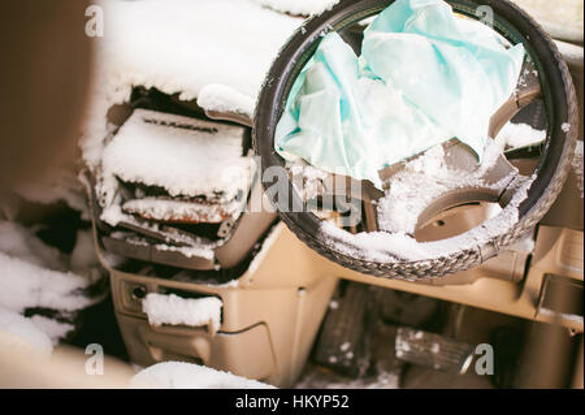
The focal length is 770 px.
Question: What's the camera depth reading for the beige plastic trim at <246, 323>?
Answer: 109.1 cm or so.

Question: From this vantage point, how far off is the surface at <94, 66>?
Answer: 110.4 cm, roughly.

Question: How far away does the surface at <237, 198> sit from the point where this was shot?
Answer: The surface at <237, 198> sits about 98.9 cm away.

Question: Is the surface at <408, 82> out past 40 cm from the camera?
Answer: yes

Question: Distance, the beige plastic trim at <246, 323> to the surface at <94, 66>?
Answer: Around 42.3 cm, point to point.

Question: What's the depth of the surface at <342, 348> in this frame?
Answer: Close to 142.0 cm.

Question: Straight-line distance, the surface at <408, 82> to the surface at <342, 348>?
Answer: My estimate is 73.6 cm.

